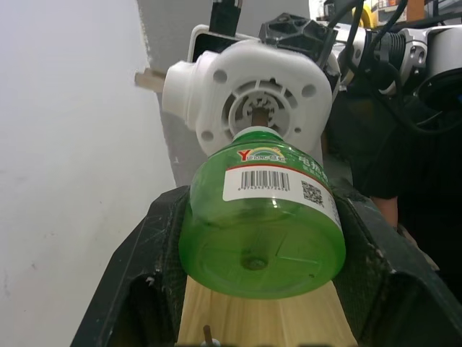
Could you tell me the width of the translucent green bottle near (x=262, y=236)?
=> 38 mm
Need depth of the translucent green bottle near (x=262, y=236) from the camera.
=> 66 mm
